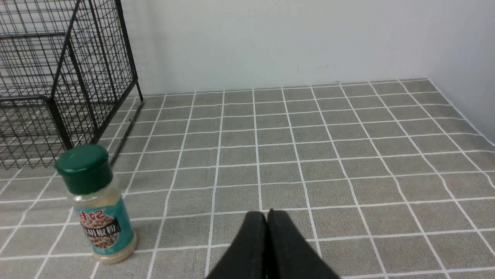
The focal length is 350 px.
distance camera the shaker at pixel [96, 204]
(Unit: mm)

It's about 266 millimeters away.

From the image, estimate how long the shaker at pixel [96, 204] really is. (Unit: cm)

Roughly 10.4 centimeters at its longest.

